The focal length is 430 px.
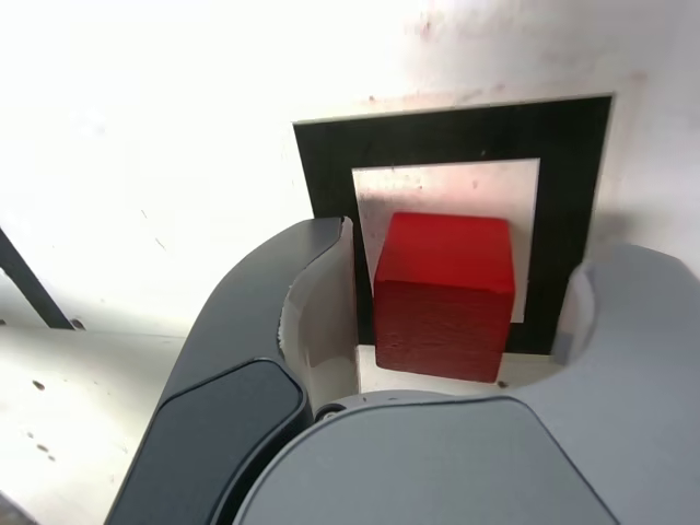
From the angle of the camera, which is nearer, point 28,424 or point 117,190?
point 117,190

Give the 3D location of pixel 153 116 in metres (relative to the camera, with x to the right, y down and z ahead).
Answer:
(-0.072, -0.054, 0.157)

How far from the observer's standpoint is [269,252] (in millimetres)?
103

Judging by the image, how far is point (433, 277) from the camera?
126 mm

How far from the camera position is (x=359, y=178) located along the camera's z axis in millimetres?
153

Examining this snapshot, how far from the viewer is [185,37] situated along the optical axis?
0.14 meters

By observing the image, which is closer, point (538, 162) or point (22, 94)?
point (538, 162)

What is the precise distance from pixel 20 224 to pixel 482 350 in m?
0.22

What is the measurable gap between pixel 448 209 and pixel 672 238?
73mm

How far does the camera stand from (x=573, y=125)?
126 mm

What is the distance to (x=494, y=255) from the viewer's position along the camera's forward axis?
0.13m

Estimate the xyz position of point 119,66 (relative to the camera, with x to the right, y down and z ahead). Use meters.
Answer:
(-0.080, -0.069, 0.149)

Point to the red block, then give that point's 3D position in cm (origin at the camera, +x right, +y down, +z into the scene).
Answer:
(446, 294), at (2.9, 0.9, 12.5)

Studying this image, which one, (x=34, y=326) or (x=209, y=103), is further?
(x=34, y=326)

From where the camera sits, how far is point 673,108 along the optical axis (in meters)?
0.12

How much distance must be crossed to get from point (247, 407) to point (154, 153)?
0.13 metres

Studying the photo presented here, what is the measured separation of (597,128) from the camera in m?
0.12
